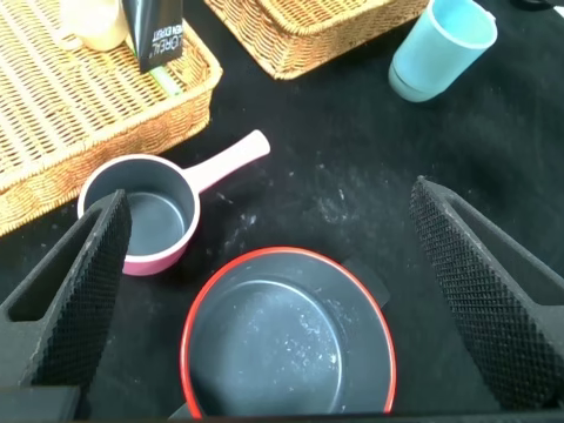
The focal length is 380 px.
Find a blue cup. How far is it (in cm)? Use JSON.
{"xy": [420, 62], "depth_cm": 41.5}
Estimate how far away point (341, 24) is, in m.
0.406
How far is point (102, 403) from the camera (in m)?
0.268
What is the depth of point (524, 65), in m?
0.545
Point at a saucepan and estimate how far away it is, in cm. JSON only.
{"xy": [165, 187], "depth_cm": 32.6}
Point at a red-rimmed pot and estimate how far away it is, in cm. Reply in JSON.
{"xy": [287, 356], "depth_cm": 30.9}
